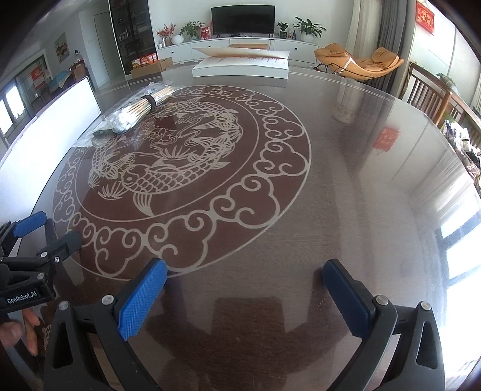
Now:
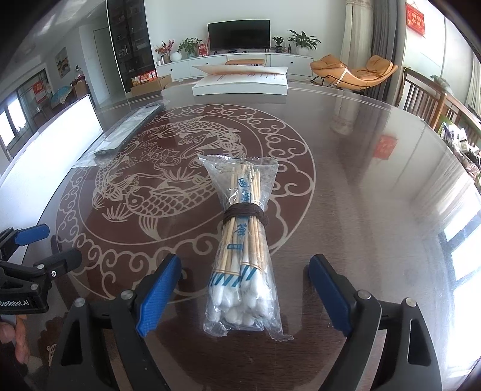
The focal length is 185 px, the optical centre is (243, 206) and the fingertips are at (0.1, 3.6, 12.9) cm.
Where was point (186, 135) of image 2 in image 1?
[184, 115]
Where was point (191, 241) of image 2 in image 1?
[183, 217]
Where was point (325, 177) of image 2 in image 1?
[321, 160]
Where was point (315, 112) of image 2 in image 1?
[315, 97]
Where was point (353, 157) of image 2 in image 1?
[353, 145]
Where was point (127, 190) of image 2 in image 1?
[122, 168]
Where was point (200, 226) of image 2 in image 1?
[193, 202]
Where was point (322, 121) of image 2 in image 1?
[323, 108]
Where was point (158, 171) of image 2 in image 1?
[154, 150]
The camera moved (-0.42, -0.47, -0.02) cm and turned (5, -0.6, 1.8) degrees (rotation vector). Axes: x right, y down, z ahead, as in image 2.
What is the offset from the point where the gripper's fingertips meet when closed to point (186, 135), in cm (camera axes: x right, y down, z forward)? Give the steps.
Match in image 1: (184, 115)
Lens distortion: too large to triangulate
Depth ≈ 23.4 cm
Right of the camera ≈ -7.8 cm
Down from the camera ≈ -9.8 cm
Offset = (right, down, depth) - fingertips = (-7.8, -9.8, 23.4) - (0.1, 3.6, 12.9) = (-7.9, -13.4, 10.5) cm
Would the fingertips close on that exact spot? no
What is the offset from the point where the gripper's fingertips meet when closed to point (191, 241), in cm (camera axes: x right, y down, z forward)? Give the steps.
Match in image 1: (183, 217)
Lens distortion: small
Without the rotation = (183, 217) rotated by (-5, 0.6, -1.8) degrees = (185, 235)
Disparity in x = 185 - 191 = -6 px, too small to triangulate
Depth ≈ 13.6 cm
Right of the camera ≈ -4.0 cm
Down from the camera ≈ 2.6 cm
Offset = (right, down, depth) - fingertips = (-4.0, 2.6, 13.6) - (0.1, 3.6, 12.9) = (-4.1, -1.0, 0.7) cm
Would the fingertips close on that exact spot? maybe
